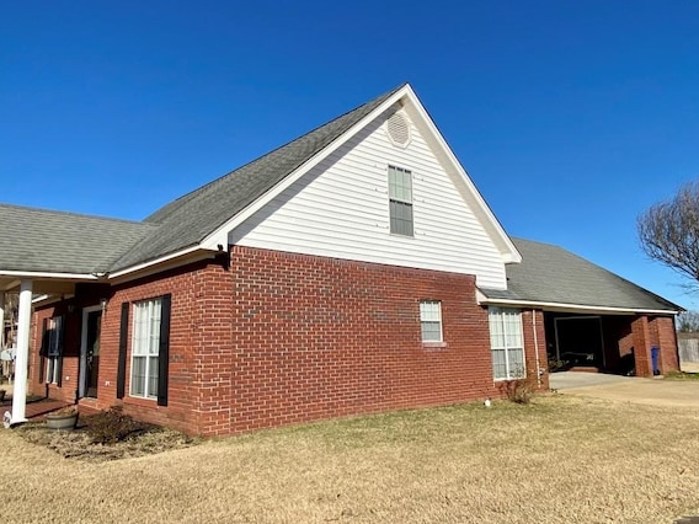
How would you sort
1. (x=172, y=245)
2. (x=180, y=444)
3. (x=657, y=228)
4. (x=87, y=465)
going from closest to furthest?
(x=87, y=465) → (x=180, y=444) → (x=172, y=245) → (x=657, y=228)

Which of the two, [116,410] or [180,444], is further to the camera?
[116,410]

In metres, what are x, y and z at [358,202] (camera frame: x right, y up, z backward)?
(0.20, 1.31, -11.24)

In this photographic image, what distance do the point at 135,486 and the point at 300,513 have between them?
2127mm

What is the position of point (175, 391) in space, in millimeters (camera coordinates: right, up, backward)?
(-3069, -2285, -8966)

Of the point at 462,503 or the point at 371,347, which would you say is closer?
the point at 462,503

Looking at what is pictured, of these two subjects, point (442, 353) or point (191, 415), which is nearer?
point (191, 415)

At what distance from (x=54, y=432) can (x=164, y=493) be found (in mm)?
4667

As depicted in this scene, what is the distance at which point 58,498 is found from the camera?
5271 millimetres

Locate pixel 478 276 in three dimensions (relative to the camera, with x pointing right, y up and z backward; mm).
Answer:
(3503, -382, -14066)

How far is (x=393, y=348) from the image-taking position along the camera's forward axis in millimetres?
11399

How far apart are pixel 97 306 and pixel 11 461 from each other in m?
6.19

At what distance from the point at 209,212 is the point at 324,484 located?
22.0 ft

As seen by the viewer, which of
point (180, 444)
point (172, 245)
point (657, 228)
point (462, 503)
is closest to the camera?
point (462, 503)

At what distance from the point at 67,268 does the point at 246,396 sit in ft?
16.8

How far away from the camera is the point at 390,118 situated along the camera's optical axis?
12.4m

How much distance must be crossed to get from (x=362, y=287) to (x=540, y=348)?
7241mm

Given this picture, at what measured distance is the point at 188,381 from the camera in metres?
8.60

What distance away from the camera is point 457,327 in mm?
13082

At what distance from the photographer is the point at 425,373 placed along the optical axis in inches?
473

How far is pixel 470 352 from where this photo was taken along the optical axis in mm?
13312

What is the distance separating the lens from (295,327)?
9654mm

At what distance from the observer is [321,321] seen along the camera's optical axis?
33.2 feet
